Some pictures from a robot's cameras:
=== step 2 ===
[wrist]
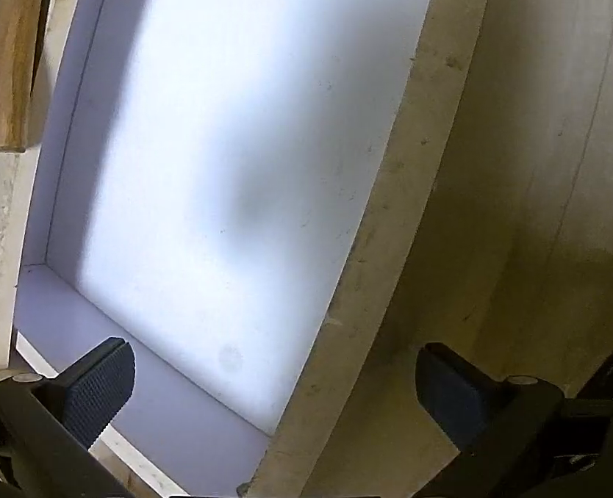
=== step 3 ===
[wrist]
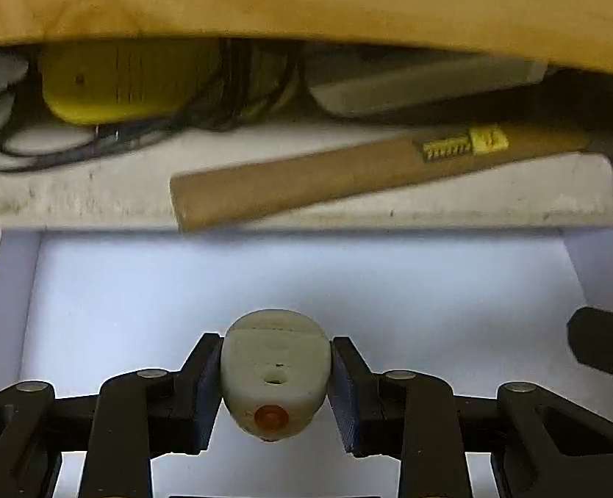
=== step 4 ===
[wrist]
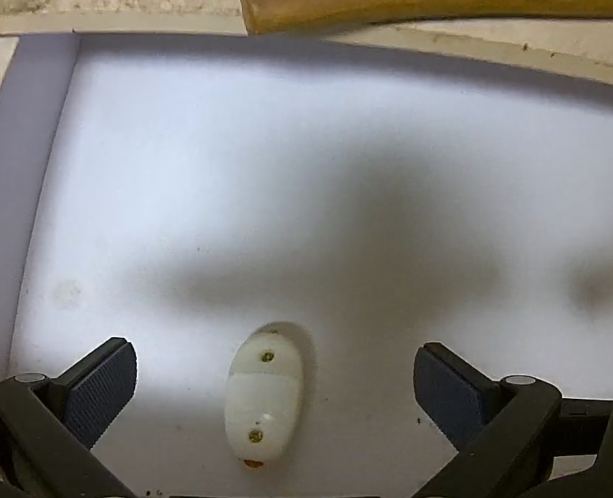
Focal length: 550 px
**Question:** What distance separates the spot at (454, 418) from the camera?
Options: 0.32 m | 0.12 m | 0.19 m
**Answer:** 0.12 m

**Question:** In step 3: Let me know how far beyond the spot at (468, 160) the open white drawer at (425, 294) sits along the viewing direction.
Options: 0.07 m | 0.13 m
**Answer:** 0.07 m

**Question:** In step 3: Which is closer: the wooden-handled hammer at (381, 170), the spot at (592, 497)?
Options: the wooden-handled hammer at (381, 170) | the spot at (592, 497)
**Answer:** the spot at (592, 497)

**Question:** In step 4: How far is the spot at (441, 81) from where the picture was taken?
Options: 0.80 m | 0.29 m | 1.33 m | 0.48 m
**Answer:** 0.29 m

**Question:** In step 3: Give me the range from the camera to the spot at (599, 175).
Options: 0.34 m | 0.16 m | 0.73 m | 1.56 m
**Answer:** 0.34 m

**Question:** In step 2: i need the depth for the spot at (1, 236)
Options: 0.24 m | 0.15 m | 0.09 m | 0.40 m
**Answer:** 0.24 m

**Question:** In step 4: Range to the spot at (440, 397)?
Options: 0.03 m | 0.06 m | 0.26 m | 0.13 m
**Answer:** 0.13 m

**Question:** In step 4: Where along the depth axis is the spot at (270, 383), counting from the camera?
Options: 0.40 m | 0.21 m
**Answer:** 0.21 m

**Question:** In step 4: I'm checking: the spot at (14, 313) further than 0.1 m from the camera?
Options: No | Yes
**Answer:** Yes

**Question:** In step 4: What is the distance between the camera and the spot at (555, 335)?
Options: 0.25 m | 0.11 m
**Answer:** 0.25 m

